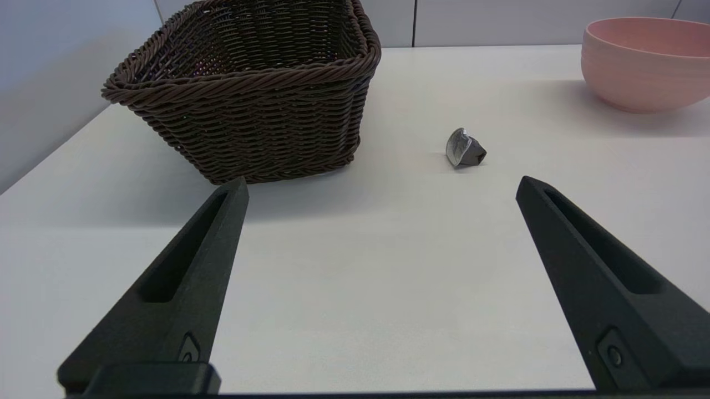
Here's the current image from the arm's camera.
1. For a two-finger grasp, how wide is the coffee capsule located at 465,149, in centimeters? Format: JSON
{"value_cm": 3.5}
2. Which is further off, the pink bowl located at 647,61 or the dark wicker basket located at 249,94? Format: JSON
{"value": "pink bowl"}
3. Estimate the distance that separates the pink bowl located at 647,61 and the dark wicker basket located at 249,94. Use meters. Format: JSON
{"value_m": 0.366}
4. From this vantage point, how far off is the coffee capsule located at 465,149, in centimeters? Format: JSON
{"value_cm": 31.2}
